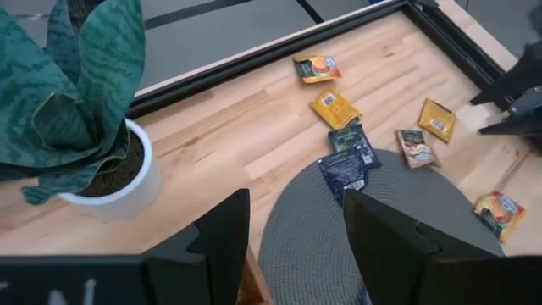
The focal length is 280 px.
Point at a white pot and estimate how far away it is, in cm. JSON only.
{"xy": [119, 206], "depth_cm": 27.6}
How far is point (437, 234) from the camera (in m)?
0.068
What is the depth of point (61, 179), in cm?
17.1
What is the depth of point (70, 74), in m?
0.219
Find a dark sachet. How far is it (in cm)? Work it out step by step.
Pixel: (341, 165)
Edges: (327, 183), (364, 169)
Span in pixels = sqrt((364 - 327)^2 + (183 - 169)^2) = 40 px
Real span: about 5.7 cm
Depth = focal length * real span / span in pixels = 280 * 5.7 / 40 = 39.9 cm
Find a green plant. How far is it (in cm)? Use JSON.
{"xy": [83, 110], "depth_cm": 20.4}
